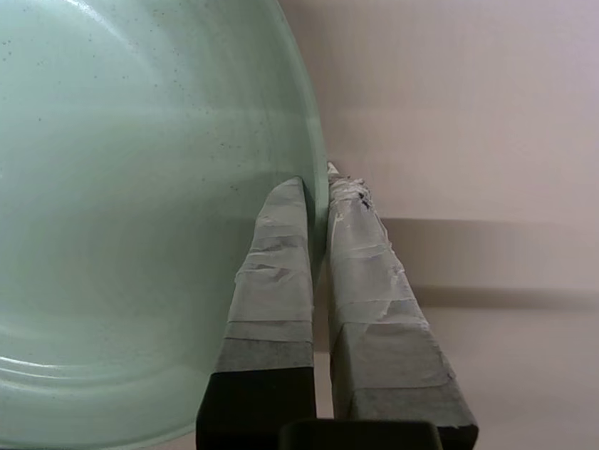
Query: distance from camera to point (362, 83) in mm? Leave out the unit.
Result: 118
Query: how much further is point (503, 413) than point (482, 301) from the cam
I need it in mm. Leave out the unit.
Result: 23
Query: Who's closer to the camera, the dish seen at (33, 170) or point (437, 27)?
Result: point (437, 27)
Query: Looking from the camera, how much further away is point (545, 235) than point (542, 17) in mm? Leave out the unit.
Result: 27
